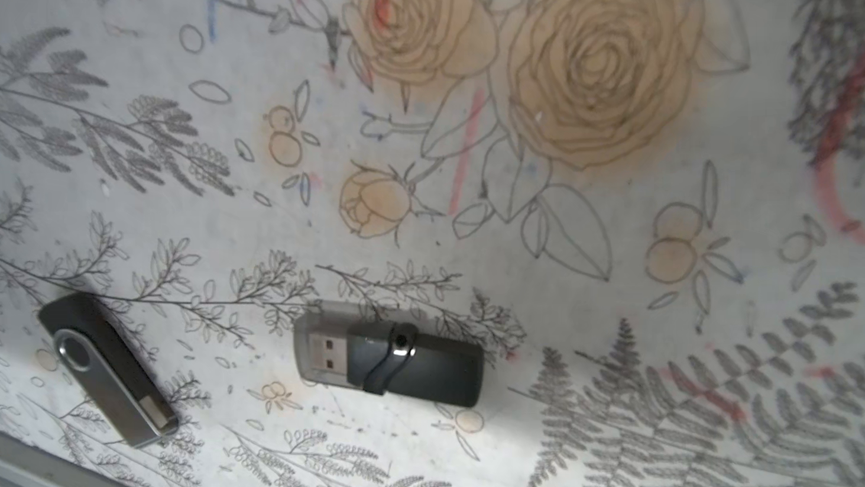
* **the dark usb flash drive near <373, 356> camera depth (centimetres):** 11.0
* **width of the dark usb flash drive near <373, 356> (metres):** 0.020
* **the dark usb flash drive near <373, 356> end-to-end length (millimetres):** 53
